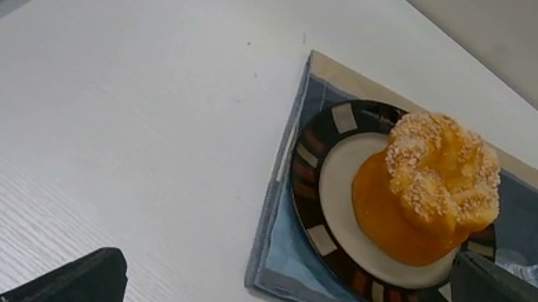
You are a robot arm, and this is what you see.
Question: Sideways move to line up with the round plate at [348, 130], please.
Answer: 1.8 inches to the right

Question: Find the left/right offset of the blue placemat at [284, 270] relative to the tips of the gripper.
Answer: 0.4 inches to the left

Question: Tell me the distance from the viewpoint to the round plate at [348, 130].
Answer: about 20.1 inches

